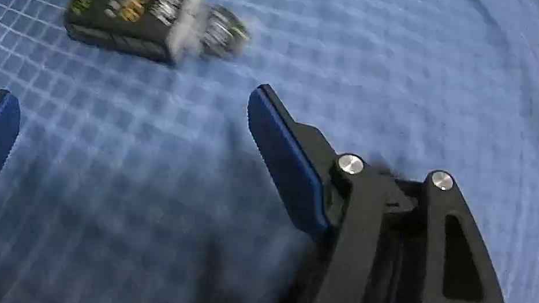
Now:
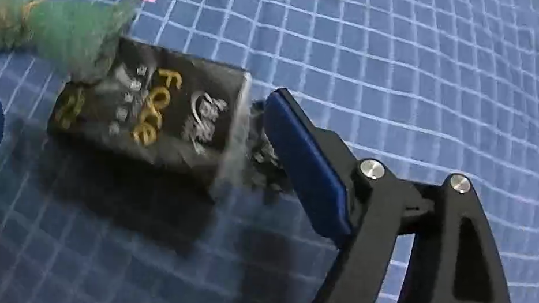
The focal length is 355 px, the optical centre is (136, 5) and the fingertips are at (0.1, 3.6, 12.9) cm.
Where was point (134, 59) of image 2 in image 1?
out of view
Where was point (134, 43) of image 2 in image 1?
out of view
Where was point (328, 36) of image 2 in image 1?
out of view
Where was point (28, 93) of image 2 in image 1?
[50, 9]
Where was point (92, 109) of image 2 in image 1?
[94, 4]
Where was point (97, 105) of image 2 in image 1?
[98, 1]
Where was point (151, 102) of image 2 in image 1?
out of view
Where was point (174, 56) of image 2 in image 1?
out of view
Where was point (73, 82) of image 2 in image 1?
out of view
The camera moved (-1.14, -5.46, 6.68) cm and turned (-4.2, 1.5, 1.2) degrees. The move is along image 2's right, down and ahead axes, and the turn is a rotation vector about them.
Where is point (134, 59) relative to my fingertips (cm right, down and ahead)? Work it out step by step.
Match in image 1: out of view, so can't triangulate
Estimated depth ≈ 13.1 cm
Right of the camera = (x - centre x) × depth / focal length = (134 - 136) × 13.1 / 355 = -0.1 cm
Down from the camera = (y - centre y) × depth / focal length = (59 - 5) × 13.1 / 355 = 2.0 cm
From the fingertips = (right, down, depth) - fingertips = (-0.1, 2.0, 13.1) - (0.1, 3.6, 12.9) = (-0.2, -1.6, 0.2) cm
Is that point where the fingertips would close? maybe
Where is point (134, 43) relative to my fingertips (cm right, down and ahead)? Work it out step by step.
Match in image 1: out of view, so can't triangulate
Estimated depth ≈ 13.5 cm
Right of the camera = (x - centre x) × depth / focal length = (134 - 136) × 13.5 / 355 = -0.1 cm
Down from the camera = (y - centre y) × depth / focal length = (43 - 5) × 13.5 / 355 = 1.4 cm
From the fingertips = (right, down, depth) - fingertips = (-0.1, 1.4, 13.5) - (0.1, 3.6, 12.9) = (-0.2, -2.2, 0.6) cm
Is that point where the fingertips would close? no
